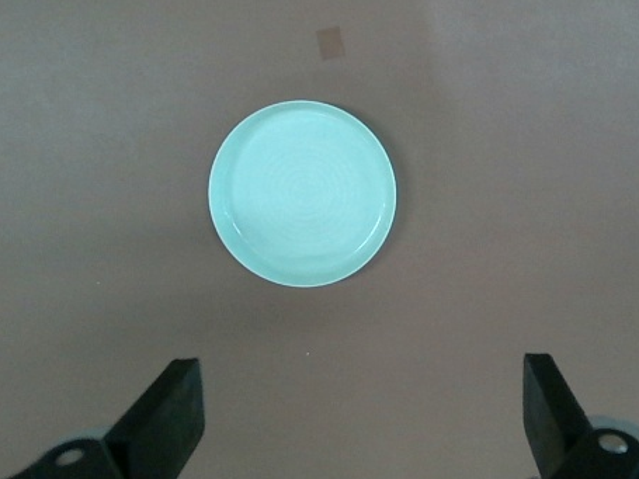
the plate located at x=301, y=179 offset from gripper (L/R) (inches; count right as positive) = -3.5
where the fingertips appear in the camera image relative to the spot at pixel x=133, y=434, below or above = above
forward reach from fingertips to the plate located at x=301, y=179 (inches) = 15.2
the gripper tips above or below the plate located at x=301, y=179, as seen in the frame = below
